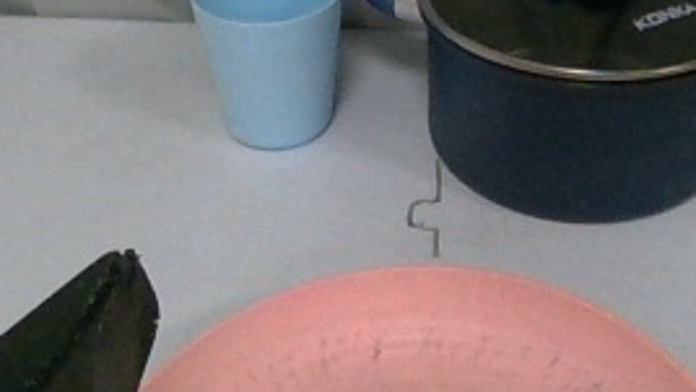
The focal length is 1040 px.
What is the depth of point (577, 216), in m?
0.501
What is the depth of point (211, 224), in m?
0.501
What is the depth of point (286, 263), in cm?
47.9
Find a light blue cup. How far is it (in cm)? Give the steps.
Location: (263, 61)
Edges: (209, 50), (336, 50)
Size in the image = 336 - 209 = 127 px
Real size ~ 6.3 cm
Distance from the camera = focal length * real size / size in the image = 1040 * 6.3 / 127 = 51.6 cm
